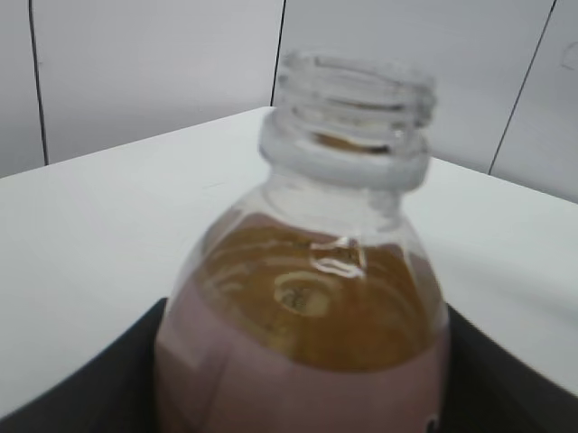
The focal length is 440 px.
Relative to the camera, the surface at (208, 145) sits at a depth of 60.1 centimeters.
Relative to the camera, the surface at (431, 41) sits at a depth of 66.1 centimeters.
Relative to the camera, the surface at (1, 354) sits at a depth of 26.4 centimeters.
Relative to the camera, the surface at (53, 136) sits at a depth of 55.6 centimeters.
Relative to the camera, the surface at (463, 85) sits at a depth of 65.9 centimeters.
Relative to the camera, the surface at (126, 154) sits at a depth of 53.4 centimeters.
